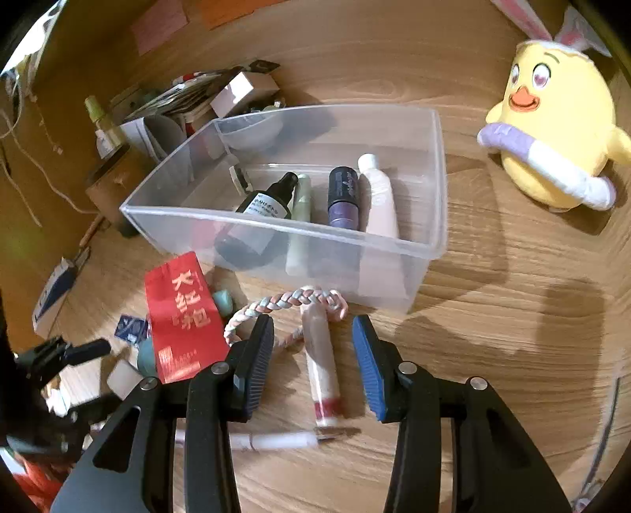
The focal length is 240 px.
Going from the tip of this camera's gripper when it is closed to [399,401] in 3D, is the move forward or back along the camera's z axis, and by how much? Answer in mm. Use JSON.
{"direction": "back", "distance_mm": 65}

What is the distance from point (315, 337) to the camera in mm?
134

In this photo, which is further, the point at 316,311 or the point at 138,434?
the point at 316,311

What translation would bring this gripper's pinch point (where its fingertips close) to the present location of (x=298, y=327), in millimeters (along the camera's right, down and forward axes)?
(-9, 7, 30)

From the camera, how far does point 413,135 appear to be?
188 millimetres

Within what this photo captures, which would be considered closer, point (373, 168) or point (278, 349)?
point (278, 349)

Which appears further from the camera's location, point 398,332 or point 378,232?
point 378,232

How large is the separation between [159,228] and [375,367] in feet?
0.647

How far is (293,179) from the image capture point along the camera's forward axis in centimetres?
21.0

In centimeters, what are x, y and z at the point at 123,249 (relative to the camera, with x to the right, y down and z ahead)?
(-27.0, -1.9, 27.4)

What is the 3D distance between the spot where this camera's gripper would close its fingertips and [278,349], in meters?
0.038

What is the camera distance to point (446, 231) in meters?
0.088

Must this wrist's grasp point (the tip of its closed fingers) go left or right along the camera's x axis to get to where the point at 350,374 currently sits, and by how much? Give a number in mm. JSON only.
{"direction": "right", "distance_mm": 22}

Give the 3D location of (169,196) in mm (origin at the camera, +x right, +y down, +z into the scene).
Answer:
(-151, -70, 222)

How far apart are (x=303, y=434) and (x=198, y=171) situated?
277mm

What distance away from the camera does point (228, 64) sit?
0.271 m

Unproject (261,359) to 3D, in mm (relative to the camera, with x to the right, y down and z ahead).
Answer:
(-19, 38, 89)

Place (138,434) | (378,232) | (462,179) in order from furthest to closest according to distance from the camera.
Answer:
(462,179), (378,232), (138,434)

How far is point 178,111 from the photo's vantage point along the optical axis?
0.825 feet

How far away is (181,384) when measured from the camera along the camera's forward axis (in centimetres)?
7.1

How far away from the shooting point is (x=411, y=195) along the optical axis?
0.207 m

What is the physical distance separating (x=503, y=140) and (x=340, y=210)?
158mm

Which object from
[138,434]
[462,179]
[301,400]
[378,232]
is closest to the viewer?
[138,434]

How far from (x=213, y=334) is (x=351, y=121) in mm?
213

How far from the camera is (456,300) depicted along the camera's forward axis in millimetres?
143

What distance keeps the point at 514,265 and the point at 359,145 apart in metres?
0.182

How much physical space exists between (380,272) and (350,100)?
0.285 m
